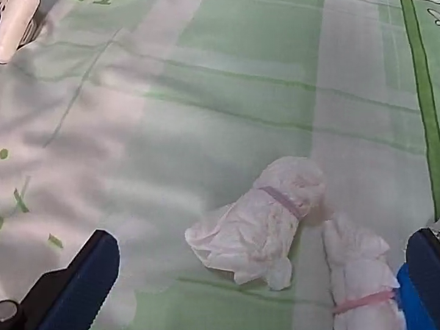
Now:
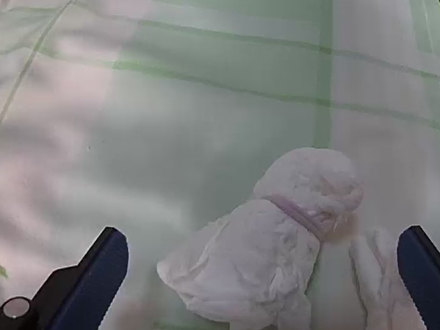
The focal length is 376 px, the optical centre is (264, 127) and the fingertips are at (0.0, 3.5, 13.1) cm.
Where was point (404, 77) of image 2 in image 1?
[373, 108]
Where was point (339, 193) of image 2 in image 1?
[311, 185]
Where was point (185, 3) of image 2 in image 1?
[201, 47]
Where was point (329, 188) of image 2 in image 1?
[304, 182]
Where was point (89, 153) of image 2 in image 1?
[129, 158]
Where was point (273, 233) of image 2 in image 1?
[265, 211]
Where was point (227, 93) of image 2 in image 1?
[233, 118]
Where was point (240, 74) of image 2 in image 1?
[244, 104]
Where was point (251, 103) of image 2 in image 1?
[251, 126]
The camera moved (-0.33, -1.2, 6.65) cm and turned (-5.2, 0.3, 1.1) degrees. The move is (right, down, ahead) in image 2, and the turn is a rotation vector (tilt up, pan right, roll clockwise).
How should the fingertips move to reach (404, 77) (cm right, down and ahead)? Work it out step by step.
In image 1: (373, 108)
Lens distortion: too large to triangulate
Estimated depth ≈ 22.2 cm
Right of the camera ≈ 8.8 cm
Down from the camera ≈ -3.2 cm
From the fingertips = (right, down, depth) - fingertips = (8.8, -3.2, 22.2) - (0.0, 3.5, 13.1) = (8.8, -6.7, 9.1) cm
Would closing now pinch that exact spot? no
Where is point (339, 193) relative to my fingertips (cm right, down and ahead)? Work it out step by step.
In image 1: (311, 185)
Lens distortion: small
Without the rotation = (311, 185) rotated by (5.2, -0.3, -1.1) degrees = (309, 150)
Disparity in y = 150 - 193 = -43 px
Pixels from centre = 150 - 127 = 23 px
Depth = (focal length · move down - pixels from centre · move ahead) / disparity = (376 · (-1.2) - 23 · 6.65) / (-43) = (-451.2 - 152.95) / (-43) = -604.15 / (-43) = 14.0 cm
Right of the camera = (x - centre x) · depth / focal length = (339 - 264) · 14.0 / 376 = 2.8 cm
Down from the camera = (y - centre y) · depth / focal length = (193 - 127) · 14.0 / 376 = 2.5 cm
From the fingertips = (right, down, depth) - fingertips = (2.8, 2.5, 14.0) - (0.0, 3.5, 13.1) = (2.8, -1.0, 0.9) cm
Would closing now pinch that exact spot? maybe
